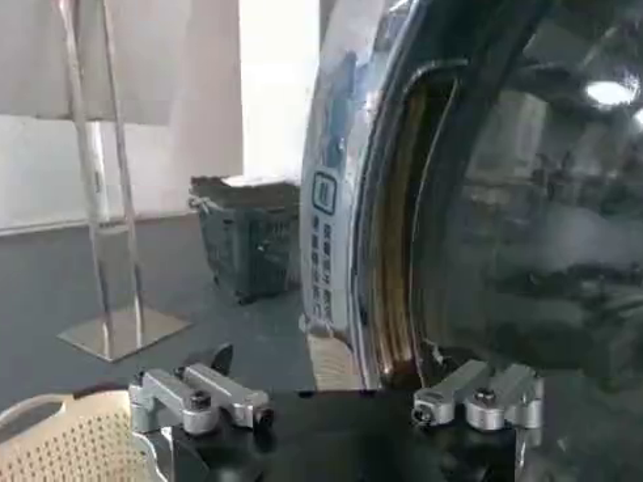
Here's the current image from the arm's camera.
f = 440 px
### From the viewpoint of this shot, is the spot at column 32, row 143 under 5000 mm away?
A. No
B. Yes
B

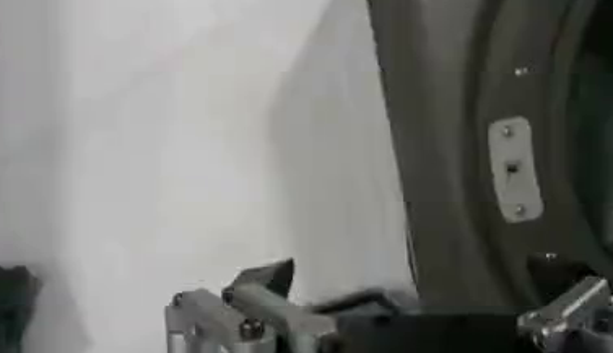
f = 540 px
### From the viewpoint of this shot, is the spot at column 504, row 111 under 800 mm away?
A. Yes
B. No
A

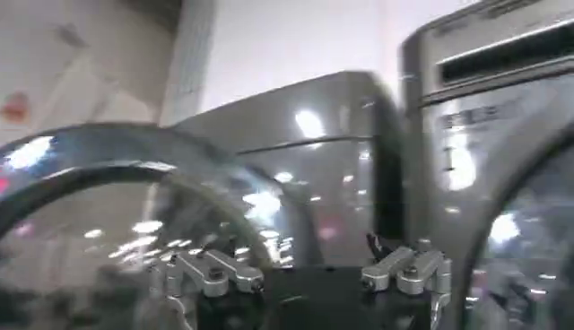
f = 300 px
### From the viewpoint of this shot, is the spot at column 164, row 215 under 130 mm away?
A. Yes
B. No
B

